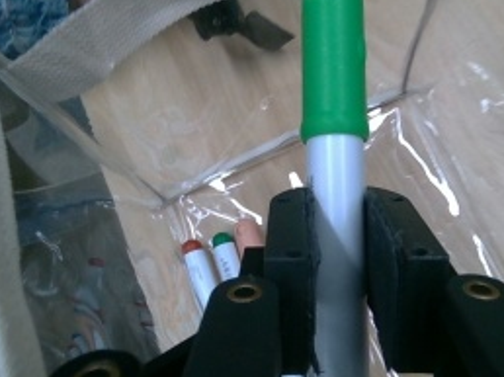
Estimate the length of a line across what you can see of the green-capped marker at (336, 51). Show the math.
Actual span ≈ 1.7 cm
Edge pixels: (302, 53), (363, 51)
Span in the image = √((363 − 302)² + (53 − 51)²) = 61 px
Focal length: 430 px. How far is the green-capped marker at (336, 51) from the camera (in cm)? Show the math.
Distance from the camera = focal length × actual span / span in the image = 430 × 1.7 / 61 = 12.0 cm
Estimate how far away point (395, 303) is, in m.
0.077
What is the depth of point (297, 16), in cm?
35.5
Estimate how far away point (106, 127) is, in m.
0.335
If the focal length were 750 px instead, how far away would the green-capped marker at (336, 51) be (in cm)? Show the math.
Distance from the camera = focal length × actual span / span in the image = 750 × 1.7 / 61 = 20.9 cm
